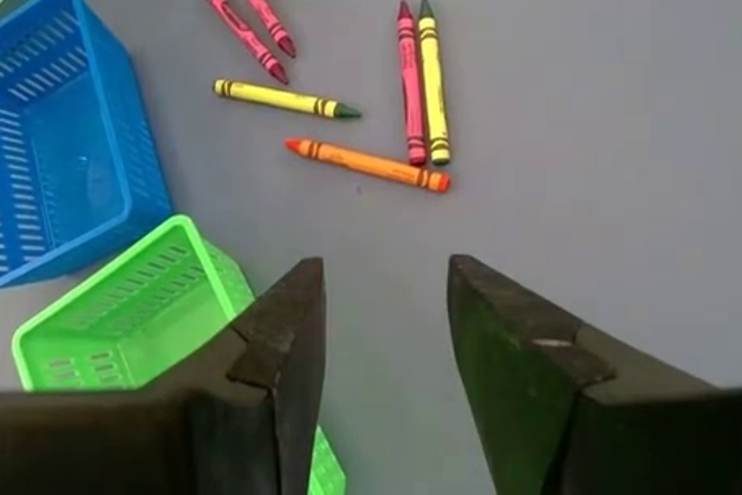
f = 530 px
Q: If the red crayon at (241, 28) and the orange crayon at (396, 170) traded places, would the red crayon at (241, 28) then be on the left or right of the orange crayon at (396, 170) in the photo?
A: right
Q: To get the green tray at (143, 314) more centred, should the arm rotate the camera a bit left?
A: yes
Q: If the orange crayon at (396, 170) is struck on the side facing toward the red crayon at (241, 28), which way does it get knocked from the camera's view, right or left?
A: right
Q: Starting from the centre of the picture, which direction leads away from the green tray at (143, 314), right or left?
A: right
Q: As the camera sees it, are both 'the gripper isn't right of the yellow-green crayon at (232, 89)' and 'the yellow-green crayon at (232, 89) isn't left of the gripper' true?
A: no
